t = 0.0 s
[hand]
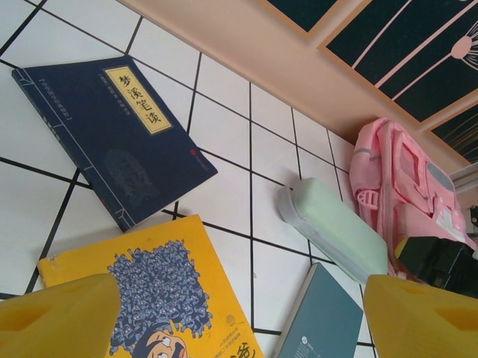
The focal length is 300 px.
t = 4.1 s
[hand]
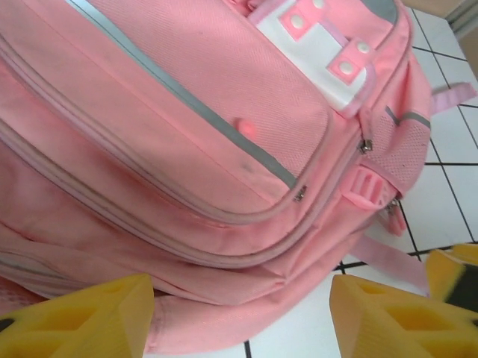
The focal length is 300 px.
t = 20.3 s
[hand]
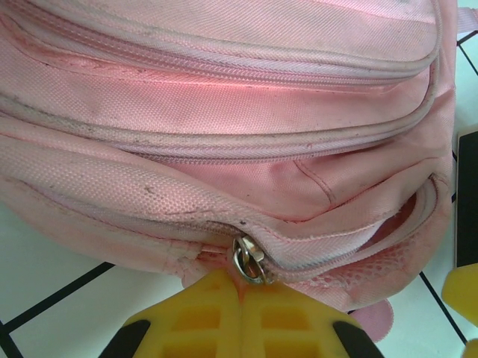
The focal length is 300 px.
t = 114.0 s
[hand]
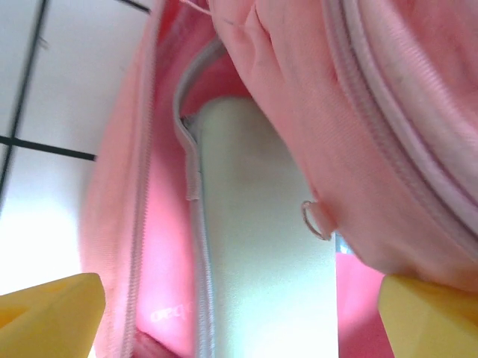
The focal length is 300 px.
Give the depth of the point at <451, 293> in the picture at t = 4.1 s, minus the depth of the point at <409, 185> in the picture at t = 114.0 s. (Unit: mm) 112 mm.
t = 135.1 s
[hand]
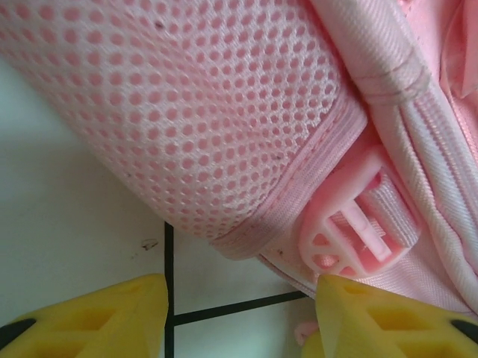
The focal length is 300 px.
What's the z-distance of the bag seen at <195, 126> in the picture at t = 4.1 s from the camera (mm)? 174 mm.
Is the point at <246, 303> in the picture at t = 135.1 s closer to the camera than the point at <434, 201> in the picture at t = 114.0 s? No.
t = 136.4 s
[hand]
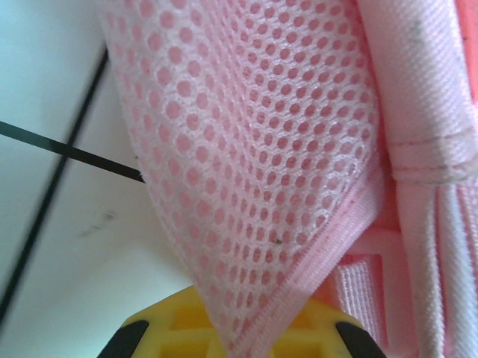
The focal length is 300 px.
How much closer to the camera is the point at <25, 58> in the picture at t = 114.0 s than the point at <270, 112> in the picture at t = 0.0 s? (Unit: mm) 358 mm.
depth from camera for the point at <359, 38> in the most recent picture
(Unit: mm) 64 mm.
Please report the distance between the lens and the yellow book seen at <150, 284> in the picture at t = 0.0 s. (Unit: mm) 246 mm.
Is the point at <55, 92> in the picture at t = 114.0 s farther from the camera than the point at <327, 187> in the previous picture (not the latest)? Yes.
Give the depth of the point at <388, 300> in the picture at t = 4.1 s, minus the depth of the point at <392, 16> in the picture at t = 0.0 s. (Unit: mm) -391 mm.
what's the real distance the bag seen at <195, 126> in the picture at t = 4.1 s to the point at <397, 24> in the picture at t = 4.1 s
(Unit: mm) 262 mm.
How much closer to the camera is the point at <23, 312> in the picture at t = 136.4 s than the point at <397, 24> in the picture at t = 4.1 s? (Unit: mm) 211 mm.
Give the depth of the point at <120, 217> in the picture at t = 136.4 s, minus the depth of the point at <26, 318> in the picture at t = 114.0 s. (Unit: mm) 44 mm.
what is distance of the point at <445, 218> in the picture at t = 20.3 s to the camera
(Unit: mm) 132 mm.
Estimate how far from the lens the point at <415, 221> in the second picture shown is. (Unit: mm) 314 mm.
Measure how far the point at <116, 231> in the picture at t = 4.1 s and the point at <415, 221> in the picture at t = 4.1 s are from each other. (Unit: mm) 299 mm.
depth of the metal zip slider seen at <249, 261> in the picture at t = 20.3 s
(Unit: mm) 76 mm.
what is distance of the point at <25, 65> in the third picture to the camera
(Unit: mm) 76 mm.
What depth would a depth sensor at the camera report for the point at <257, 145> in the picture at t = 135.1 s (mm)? 68 mm.
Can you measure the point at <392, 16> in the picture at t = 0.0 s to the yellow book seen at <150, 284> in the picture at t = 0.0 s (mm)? 519 mm.
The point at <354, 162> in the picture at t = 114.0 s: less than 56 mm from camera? No.
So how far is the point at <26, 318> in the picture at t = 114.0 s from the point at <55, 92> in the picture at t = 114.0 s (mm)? 137 mm.
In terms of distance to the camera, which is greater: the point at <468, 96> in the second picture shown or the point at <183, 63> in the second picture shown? The point at <468, 96> in the second picture shown.
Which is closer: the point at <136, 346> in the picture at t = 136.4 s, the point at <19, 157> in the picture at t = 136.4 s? The point at <136, 346> in the picture at t = 136.4 s.
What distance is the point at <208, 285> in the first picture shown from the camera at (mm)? 275 mm.
